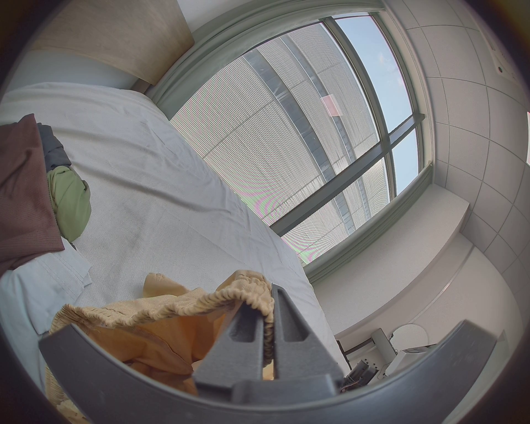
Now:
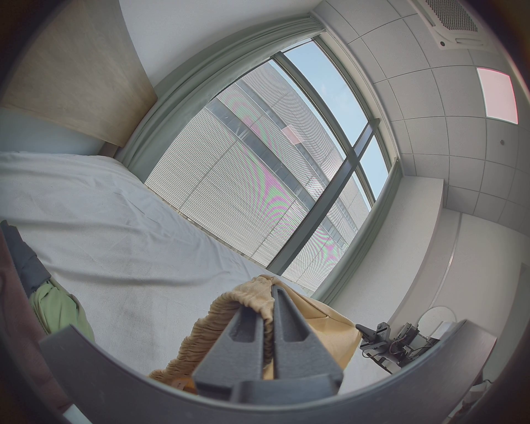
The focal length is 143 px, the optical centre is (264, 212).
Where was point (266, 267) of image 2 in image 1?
[269, 226]
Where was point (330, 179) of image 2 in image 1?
[357, 157]
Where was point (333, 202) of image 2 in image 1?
[353, 180]
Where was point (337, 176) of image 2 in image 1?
[365, 156]
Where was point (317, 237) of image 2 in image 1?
[327, 211]
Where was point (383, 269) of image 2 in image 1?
[380, 265]
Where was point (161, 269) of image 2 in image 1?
[168, 188]
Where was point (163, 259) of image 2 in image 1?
[172, 181]
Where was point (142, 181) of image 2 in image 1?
[168, 119]
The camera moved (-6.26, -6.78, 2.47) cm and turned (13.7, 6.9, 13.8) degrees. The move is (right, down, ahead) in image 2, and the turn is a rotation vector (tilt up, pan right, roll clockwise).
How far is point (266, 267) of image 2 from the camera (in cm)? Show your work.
In image 1: (269, 226)
Lens distortion: small
With the camera's turn undone = (269, 226) rotated by (-13.7, -6.9, -13.8) degrees = (259, 262)
Shift in x = 259 - 266 = -7 px, too small to triangulate
Depth by eye: about 143.2 cm
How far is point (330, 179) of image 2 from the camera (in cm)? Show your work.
In image 1: (357, 157)
Lens distortion: too large to triangulate
Depth by eye: about 155.6 cm
